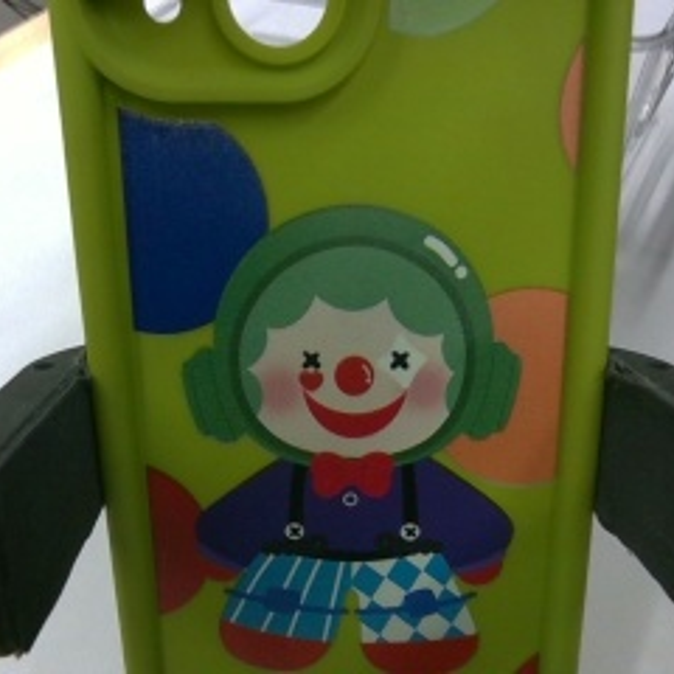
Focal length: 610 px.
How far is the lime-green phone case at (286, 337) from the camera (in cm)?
7.9
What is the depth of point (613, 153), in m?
0.07
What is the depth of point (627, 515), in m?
0.08
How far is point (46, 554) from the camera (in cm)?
6.9
